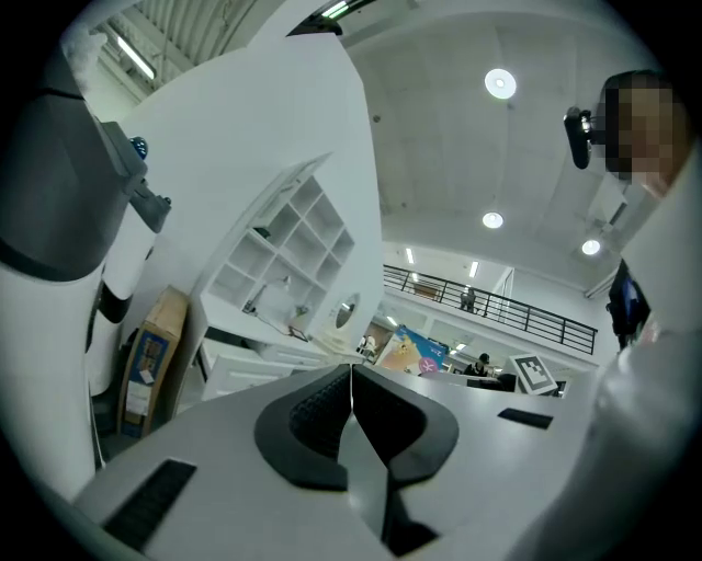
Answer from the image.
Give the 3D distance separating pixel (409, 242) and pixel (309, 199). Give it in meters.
My estimate is 4.783 m.
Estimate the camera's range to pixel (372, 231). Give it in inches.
It's roughly 92.9 in from the lens.
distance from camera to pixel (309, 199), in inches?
The depth is 50.0 in.
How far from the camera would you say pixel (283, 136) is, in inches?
That's 41.3 in.
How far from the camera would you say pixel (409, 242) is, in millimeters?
Its depth is about 5374 mm.
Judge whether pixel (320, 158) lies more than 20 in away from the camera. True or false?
True.
